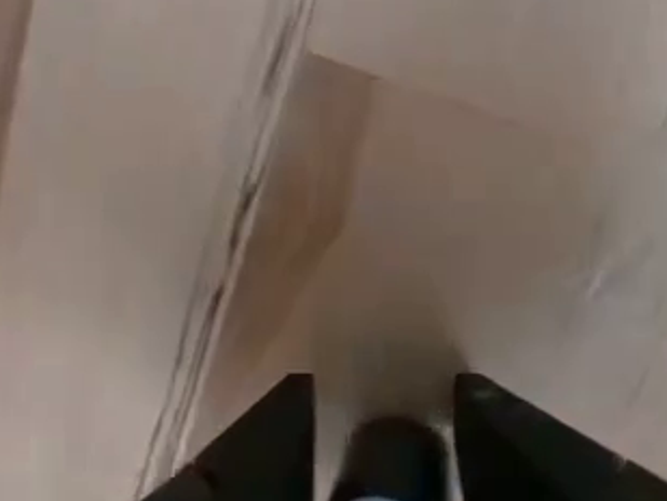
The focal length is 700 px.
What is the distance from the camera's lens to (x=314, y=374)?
0.113 m

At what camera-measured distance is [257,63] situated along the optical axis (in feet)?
0.343

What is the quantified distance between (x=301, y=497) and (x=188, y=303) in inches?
1.65

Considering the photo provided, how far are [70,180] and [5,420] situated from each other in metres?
0.048

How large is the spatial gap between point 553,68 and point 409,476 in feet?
0.194

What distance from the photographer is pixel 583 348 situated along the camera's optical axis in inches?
4.10

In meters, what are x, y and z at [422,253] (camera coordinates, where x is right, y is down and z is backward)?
(0.013, 0.001, -0.106)

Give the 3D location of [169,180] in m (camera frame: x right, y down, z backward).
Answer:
(-0.026, -0.011, -0.111)

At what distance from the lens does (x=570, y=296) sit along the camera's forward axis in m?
0.103

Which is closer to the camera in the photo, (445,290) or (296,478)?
(296,478)

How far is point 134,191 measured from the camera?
0.113 meters

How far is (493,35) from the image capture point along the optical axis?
3.84 inches

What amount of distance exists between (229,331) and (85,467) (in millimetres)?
41

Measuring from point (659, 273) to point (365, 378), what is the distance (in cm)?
4.6

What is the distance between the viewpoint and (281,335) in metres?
0.113

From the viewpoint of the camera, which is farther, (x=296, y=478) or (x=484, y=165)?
(x=484, y=165)

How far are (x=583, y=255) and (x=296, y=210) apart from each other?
0.140ft

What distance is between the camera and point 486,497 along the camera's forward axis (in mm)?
88

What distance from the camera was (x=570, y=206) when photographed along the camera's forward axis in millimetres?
100

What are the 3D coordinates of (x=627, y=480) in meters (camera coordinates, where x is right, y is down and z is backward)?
(0.029, 0.023, -0.069)
